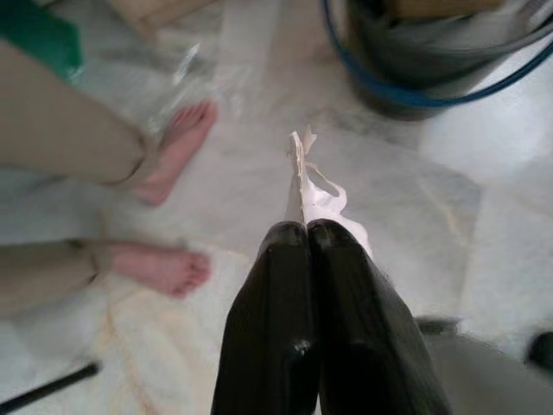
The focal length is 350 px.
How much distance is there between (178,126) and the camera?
708 millimetres

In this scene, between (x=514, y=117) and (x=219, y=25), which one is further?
(x=219, y=25)

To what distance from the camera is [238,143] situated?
0.71 m

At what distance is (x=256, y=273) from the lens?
0.223 ft

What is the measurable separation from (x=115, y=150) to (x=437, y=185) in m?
0.55

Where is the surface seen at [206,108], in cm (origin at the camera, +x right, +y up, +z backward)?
(-14.9, 19.7, -71.6)

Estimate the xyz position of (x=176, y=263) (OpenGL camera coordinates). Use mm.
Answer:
(-195, -110, -668)

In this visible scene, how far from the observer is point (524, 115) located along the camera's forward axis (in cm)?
63.1

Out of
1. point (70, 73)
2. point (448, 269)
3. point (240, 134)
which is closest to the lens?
point (448, 269)

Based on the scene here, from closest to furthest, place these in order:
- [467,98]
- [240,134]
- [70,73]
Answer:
[467,98] → [240,134] → [70,73]

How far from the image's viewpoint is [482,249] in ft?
2.01

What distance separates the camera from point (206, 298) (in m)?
0.67

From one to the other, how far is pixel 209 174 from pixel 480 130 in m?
0.52

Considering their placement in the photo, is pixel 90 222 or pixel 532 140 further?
pixel 90 222

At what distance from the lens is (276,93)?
0.71 m

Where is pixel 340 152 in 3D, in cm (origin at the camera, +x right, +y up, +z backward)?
(11.7, 10.1, -67.3)

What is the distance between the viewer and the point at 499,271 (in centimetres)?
60.2

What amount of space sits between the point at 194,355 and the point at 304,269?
67.5 centimetres

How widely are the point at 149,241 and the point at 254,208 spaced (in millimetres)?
229

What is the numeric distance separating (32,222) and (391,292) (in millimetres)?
993

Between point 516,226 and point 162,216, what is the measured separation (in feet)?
2.18

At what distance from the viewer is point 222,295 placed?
2.192ft
